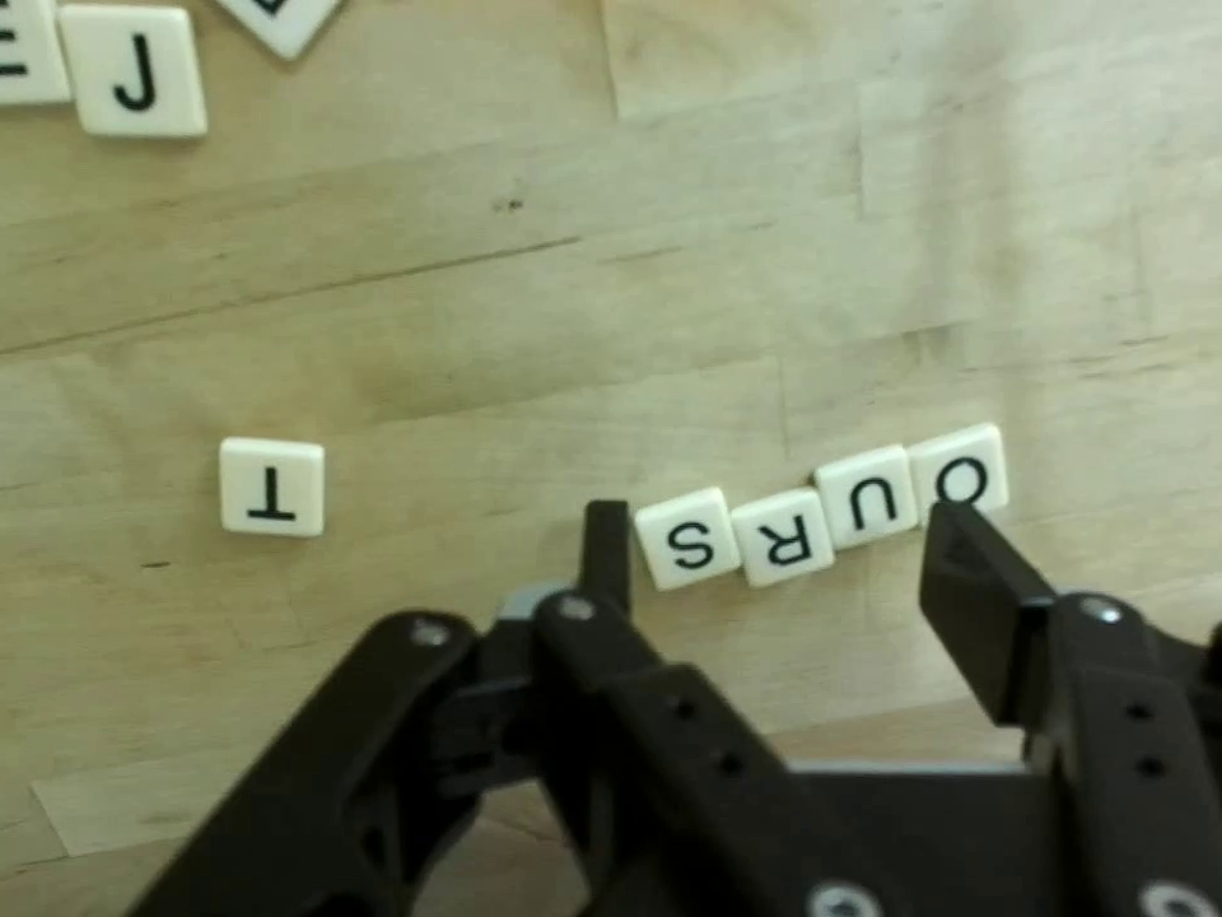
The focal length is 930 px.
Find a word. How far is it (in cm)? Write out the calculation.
Pixel: (780, 536)
Edges: (645, 558), (1005, 474)
Apparent size = √((1005 - 645)² + (558 - 474)²) = 370 px
Physical size ≈ 7.5 cm
Distance from the camera = focal length × physical size / apparent size = 930 × 7.5 / 370 = 18.9 cm
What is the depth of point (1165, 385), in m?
0.186
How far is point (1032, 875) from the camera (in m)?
0.082
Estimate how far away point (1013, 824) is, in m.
0.088
